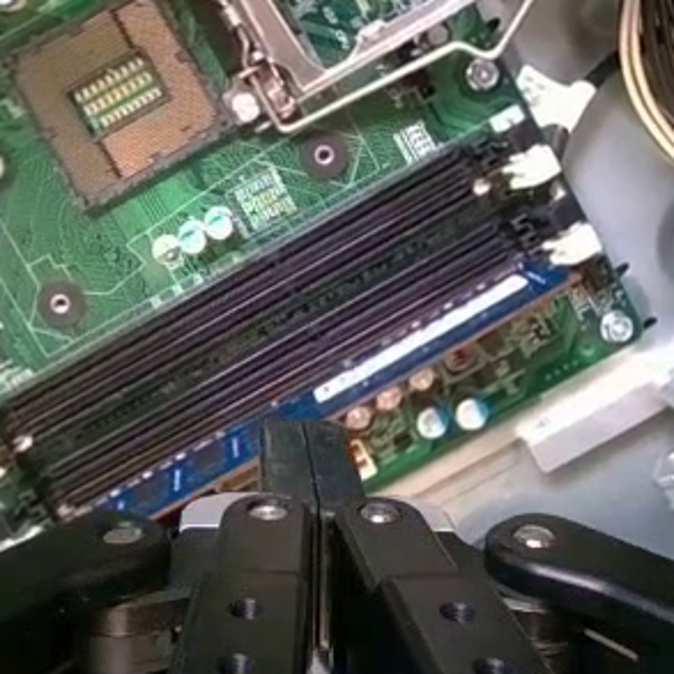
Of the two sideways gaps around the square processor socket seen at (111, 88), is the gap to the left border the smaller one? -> yes
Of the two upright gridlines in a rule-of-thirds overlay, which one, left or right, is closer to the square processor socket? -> left
